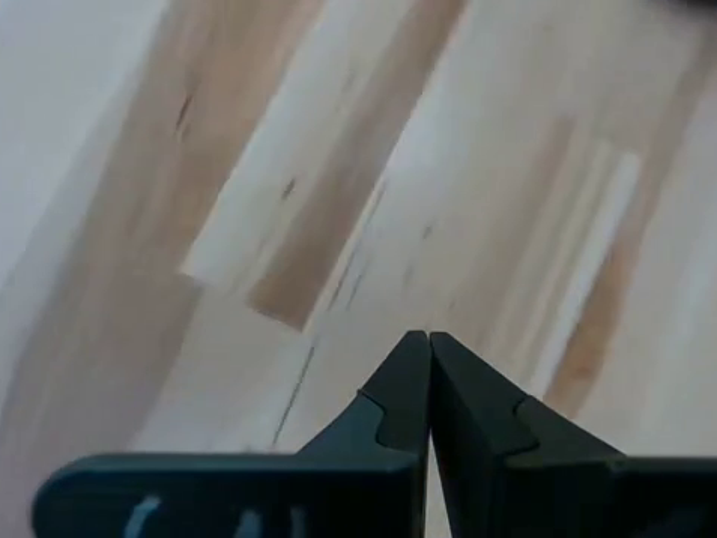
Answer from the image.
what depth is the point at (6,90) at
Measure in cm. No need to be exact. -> About 16 cm.
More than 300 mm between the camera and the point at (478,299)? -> No.
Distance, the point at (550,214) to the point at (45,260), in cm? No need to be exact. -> It comes to 17 cm.
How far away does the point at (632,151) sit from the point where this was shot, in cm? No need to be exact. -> The camera is 18 cm from the point at (632,151).
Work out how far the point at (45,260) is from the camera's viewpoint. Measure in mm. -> Its depth is about 155 mm.
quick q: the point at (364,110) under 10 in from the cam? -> Yes.
